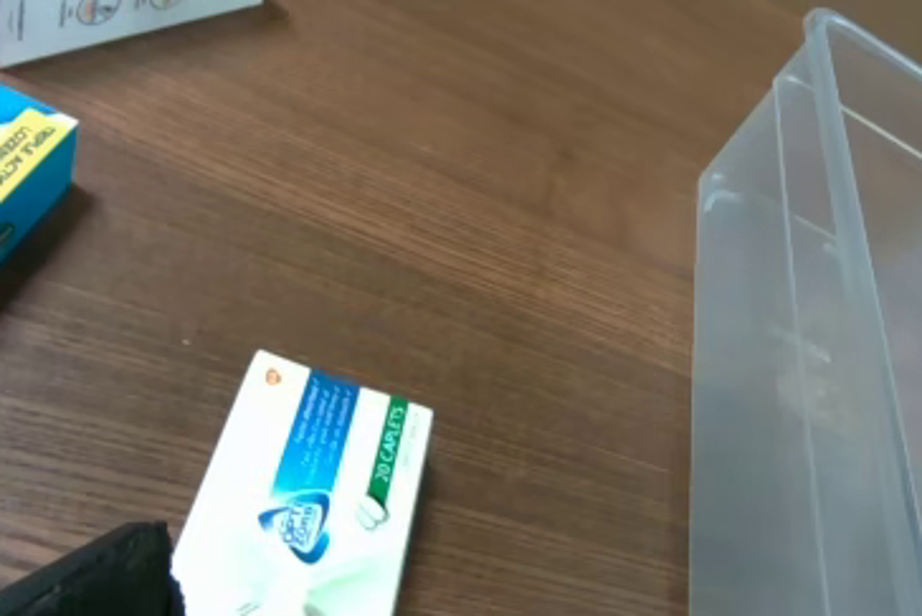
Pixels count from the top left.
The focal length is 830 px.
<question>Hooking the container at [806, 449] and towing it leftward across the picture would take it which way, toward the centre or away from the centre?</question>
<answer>Toward the centre.</answer>
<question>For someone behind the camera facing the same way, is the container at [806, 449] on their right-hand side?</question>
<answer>Yes.</answer>
